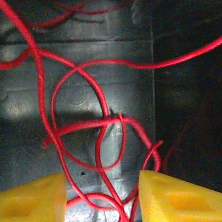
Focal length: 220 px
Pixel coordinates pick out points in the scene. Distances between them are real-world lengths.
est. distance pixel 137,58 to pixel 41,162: 8.2 cm.
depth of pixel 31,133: 12.3 cm.
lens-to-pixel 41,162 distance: 12.6 cm.
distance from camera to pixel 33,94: 11.9 cm.
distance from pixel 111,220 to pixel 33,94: 9.4 cm.
